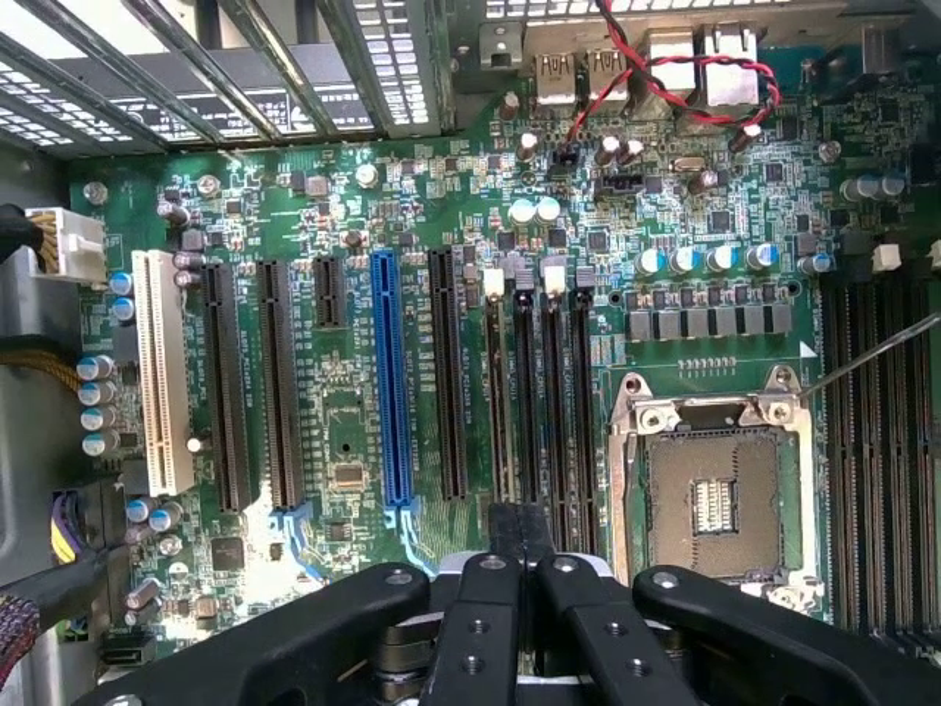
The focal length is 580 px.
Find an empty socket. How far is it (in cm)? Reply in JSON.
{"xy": [721, 500], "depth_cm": 21.5}
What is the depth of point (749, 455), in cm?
21.4
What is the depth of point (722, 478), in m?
0.215
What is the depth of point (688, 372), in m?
0.215
